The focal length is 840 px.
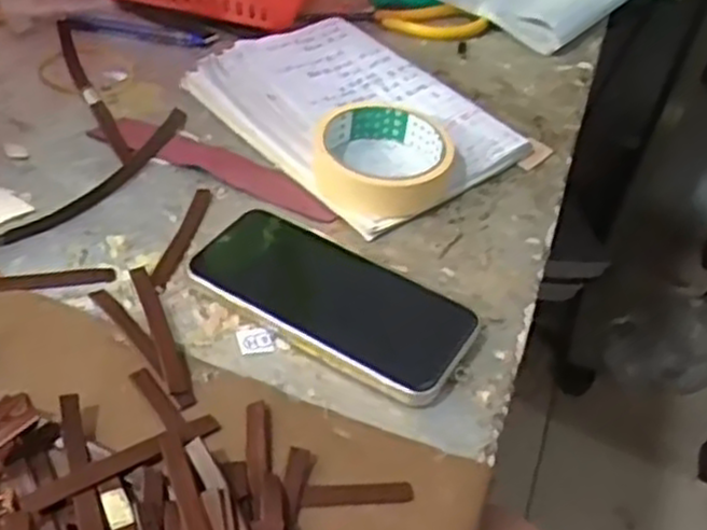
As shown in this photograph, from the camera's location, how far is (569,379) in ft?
4.68

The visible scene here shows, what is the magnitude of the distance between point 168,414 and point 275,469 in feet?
0.20

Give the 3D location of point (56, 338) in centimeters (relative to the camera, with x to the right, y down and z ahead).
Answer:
(-15.7, 3.9, 43.7)

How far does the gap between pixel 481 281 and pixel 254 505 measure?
206 mm

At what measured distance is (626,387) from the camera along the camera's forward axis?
143.0 cm

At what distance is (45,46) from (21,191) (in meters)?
0.19

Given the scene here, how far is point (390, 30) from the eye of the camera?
73.0cm

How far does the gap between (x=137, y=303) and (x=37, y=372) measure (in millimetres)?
64

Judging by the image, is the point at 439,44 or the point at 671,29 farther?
the point at 671,29

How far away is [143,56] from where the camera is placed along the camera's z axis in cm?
65.1

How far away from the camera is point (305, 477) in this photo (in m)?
0.39

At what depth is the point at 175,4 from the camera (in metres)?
0.68

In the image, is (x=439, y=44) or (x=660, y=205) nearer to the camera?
(x=439, y=44)

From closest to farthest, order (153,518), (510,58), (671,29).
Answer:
1. (153,518)
2. (510,58)
3. (671,29)

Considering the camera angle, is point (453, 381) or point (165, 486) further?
point (453, 381)

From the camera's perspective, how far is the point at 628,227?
160.4 centimetres

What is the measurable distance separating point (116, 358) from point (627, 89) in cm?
115.7

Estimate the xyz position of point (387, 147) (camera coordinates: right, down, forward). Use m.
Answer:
(0.023, -0.082, 0.585)

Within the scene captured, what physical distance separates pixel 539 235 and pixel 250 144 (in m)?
0.20

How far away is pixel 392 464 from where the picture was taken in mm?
400

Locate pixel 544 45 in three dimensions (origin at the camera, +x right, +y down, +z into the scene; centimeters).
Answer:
(16.0, -18.4, 71.3)

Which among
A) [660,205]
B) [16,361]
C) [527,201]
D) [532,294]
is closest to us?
[16,361]

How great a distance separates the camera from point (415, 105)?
620 mm
